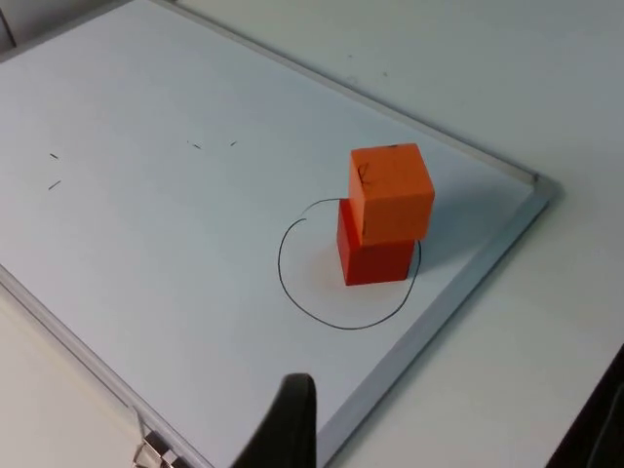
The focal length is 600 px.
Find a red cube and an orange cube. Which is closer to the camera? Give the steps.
Red cube: at (375, 262), depth: about 46.5 cm
Orange cube: at (390, 191), depth: about 41.3 cm
Compare the depths: 41.3 < 46.5
Closer to the camera: orange cube
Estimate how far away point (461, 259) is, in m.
0.500
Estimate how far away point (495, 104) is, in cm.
64.6
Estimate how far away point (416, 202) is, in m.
0.418
